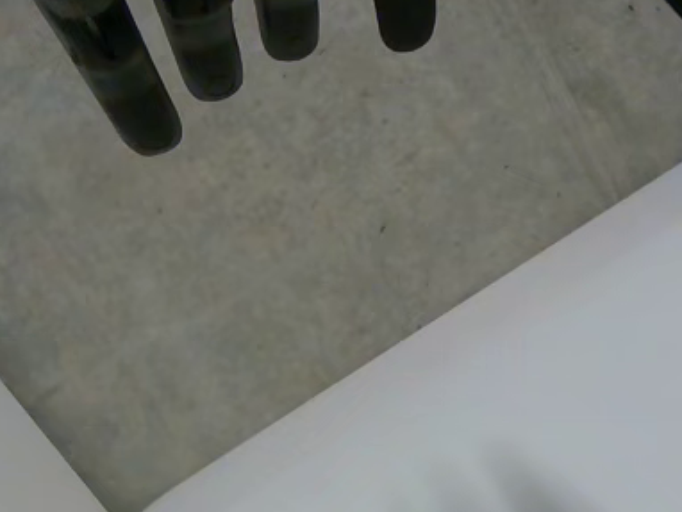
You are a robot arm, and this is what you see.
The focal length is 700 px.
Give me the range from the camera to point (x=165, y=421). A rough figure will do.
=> Roughly 67 centimeters.
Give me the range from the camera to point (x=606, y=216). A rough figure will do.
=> Roughly 64 centimeters.
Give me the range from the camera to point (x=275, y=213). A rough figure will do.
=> Roughly 65 centimeters.
